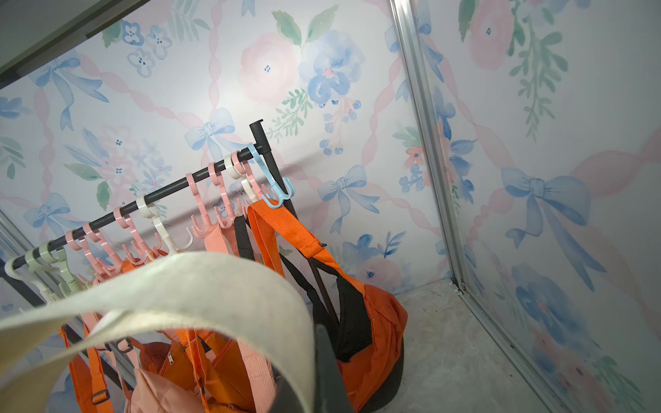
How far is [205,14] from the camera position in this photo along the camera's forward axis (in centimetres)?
52.8

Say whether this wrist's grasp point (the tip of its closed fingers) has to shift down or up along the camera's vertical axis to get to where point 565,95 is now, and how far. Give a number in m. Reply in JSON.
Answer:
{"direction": "up", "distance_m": 0.165}

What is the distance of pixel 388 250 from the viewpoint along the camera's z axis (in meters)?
0.723

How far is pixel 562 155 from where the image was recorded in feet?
0.925

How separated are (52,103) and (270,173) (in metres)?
0.646

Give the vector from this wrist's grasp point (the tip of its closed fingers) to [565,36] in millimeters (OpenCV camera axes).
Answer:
(252, -210, 138)

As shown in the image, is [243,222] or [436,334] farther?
[436,334]

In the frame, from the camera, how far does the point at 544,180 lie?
0.321m

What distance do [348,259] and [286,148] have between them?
14.60 inches

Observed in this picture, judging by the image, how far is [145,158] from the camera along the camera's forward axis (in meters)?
0.632

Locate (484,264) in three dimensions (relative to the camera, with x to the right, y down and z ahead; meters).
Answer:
(0.429, 0.137, 0.586)

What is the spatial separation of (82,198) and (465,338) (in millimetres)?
1091

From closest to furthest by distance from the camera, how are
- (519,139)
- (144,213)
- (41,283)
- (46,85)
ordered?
1. (519,139)
2. (144,213)
3. (41,283)
4. (46,85)

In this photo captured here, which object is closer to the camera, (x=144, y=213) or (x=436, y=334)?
(x=144, y=213)

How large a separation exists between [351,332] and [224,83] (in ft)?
2.063

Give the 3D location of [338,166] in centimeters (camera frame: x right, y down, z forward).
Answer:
(6.3, -10.3, 63.9)

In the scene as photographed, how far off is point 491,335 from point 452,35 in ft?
1.997

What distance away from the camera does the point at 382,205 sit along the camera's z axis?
2.212ft

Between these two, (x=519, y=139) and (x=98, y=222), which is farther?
(x=98, y=222)

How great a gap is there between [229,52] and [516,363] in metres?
0.909

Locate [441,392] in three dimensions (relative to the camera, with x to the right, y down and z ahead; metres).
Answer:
(0.267, 0.367, 0.489)

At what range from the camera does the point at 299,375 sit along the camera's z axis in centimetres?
6.6

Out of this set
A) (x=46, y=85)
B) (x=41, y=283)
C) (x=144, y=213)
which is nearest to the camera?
(x=144, y=213)

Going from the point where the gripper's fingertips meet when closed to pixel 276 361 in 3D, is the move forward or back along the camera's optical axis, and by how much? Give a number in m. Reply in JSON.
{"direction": "back", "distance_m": 0.032}

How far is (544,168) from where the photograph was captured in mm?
314

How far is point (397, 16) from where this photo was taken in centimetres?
50.3

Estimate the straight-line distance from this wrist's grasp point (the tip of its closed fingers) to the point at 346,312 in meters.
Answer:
0.450
